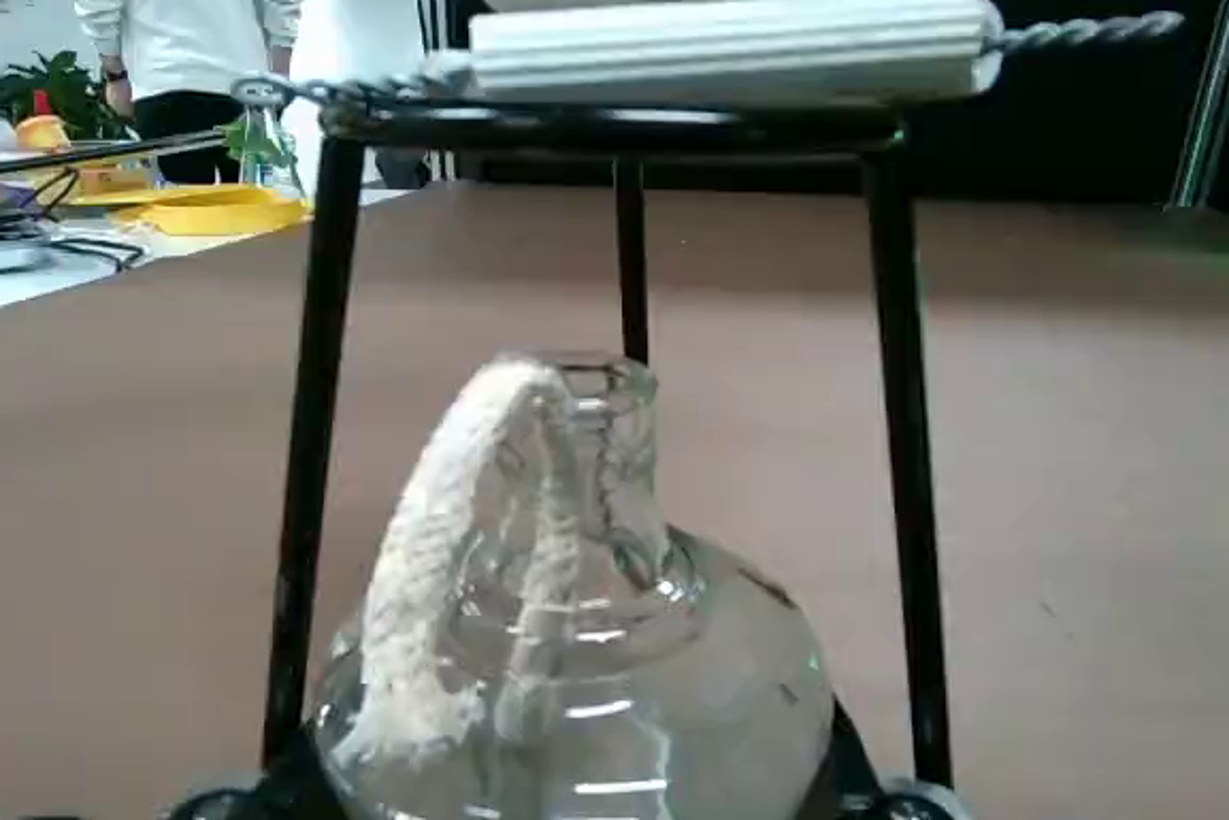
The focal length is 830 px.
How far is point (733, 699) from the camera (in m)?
0.112
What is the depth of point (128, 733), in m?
0.175
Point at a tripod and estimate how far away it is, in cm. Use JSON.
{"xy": [908, 471], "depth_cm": 10.8}
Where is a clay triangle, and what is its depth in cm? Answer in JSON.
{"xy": [738, 45], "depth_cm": 9.0}
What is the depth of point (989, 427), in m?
0.358
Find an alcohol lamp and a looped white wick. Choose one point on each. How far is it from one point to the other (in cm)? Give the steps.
Alcohol lamp: at (591, 750), depth: about 10.4 cm
Looped white wick: at (429, 580), depth: about 10.5 cm
Gap across the image: about 3.0 cm
Depth gap = 10.5 - 10.4 = 0.1 cm
Distance = sqrt(gap across the image^2 + depth gap^2) = sqrt(3.0^2 + 0.1^2) = 3.0 cm
